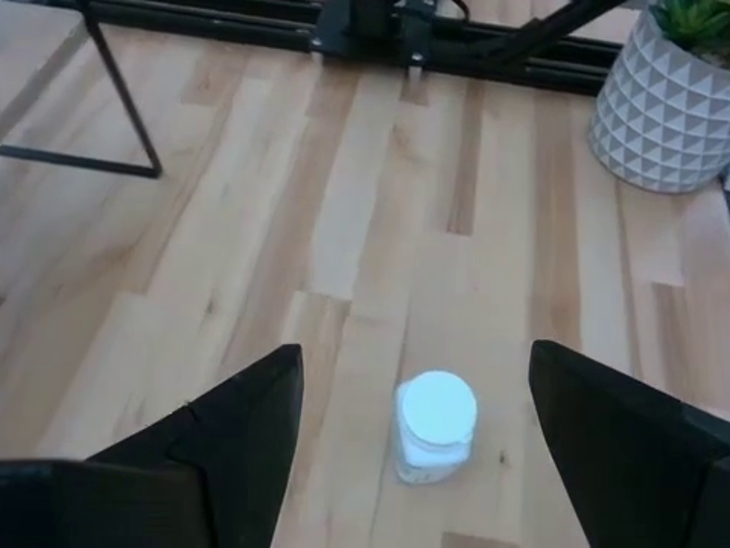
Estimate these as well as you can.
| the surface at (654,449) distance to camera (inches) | 2.6 |
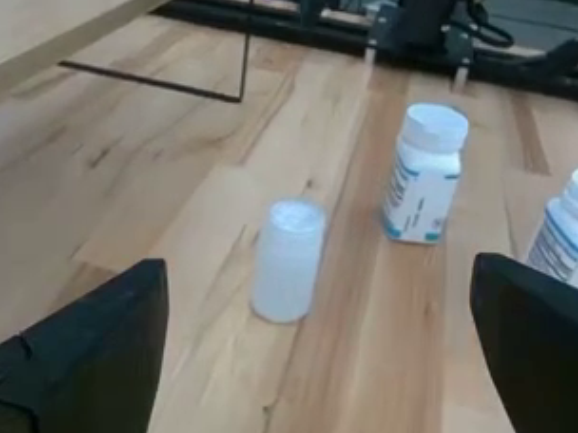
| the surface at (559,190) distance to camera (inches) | 20.4 |
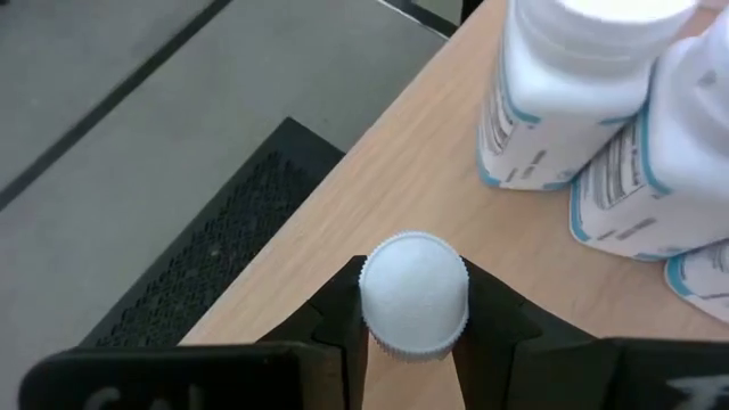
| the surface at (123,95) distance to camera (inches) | 54.6 |
